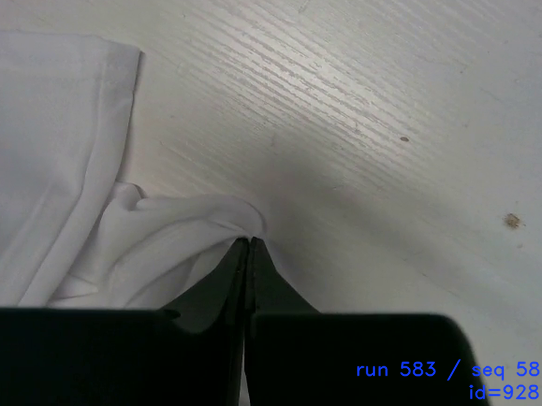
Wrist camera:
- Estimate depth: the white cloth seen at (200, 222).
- Around 15.3 cm.
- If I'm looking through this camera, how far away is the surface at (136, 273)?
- The camera is 15.5 cm from the surface at (136, 273).
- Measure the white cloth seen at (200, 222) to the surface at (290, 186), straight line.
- I'd say 4.0 cm.
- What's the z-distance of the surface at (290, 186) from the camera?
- The camera is 15.1 cm from the surface at (290, 186).
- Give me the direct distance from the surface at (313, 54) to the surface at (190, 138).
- Somewhere around 5.9 cm.
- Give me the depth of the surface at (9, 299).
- Somewhere near 15.7 cm.
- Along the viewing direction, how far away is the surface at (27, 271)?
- It's about 15.4 cm away.
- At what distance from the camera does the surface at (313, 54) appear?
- The depth is 14.2 cm.
